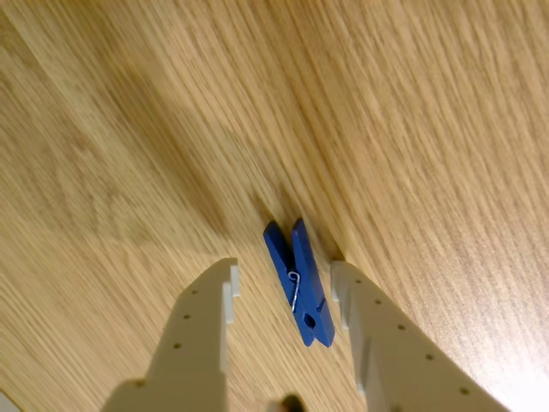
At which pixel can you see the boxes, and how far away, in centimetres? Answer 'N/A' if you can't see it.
N/A

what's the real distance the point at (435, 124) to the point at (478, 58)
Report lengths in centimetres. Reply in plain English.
2.7 centimeters

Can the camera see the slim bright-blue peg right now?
yes

